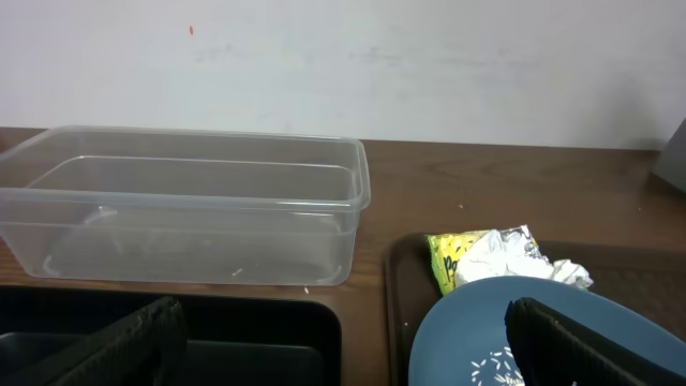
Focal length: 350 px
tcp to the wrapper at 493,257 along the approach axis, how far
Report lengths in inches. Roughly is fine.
8

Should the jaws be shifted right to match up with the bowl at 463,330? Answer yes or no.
Yes

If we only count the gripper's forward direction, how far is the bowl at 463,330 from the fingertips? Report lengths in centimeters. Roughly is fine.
12

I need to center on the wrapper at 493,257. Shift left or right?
right

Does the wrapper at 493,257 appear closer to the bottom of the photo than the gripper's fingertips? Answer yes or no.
No

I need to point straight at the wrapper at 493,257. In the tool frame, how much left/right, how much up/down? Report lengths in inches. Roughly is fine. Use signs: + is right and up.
[5, -5]

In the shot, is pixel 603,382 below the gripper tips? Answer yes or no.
Yes

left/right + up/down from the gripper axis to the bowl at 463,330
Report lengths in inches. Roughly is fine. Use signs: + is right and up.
[3, -5]

